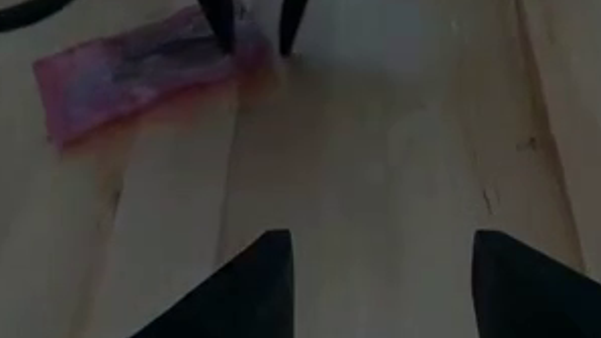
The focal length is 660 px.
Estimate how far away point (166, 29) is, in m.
0.338
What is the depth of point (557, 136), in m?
0.272
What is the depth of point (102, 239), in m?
0.269
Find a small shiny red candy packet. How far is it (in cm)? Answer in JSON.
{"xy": [116, 73], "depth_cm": 32.2}
